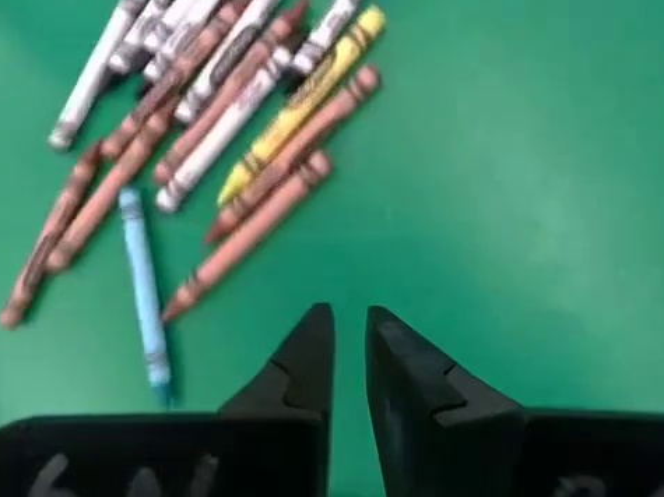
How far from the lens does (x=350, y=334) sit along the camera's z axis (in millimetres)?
166

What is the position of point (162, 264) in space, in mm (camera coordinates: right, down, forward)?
(-69, 7, 183)

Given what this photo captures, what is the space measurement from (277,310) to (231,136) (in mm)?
70

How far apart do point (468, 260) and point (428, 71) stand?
0.229 feet

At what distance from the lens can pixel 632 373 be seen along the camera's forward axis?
149mm

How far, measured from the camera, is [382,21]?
17.0 centimetres

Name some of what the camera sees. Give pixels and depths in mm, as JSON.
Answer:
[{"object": "blue crayon", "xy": [144, 303], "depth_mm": 177}]

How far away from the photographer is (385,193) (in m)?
0.168

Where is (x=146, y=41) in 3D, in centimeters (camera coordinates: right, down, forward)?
(-7.7, -8.6, 18.4)

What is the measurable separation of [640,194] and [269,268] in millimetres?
128

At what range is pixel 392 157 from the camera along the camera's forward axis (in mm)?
169

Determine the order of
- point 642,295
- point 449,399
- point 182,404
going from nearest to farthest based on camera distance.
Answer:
point 449,399
point 642,295
point 182,404

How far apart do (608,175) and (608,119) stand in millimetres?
19

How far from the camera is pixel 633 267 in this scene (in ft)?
0.498

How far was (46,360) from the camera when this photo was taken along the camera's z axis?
19.0 cm

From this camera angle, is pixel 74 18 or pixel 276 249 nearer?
pixel 276 249

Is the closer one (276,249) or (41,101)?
(276,249)

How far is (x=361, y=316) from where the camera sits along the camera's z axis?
166 mm
